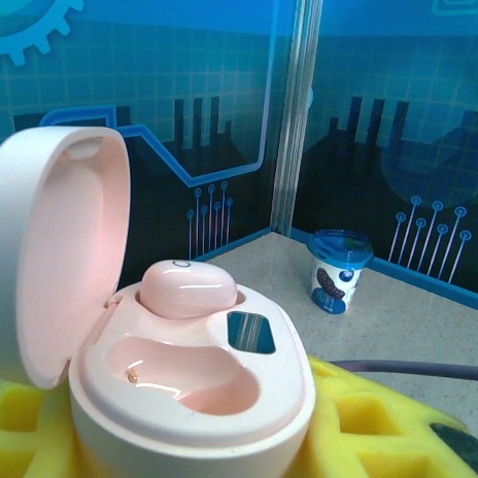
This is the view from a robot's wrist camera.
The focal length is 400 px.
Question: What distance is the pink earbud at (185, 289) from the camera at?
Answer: 8.1 cm

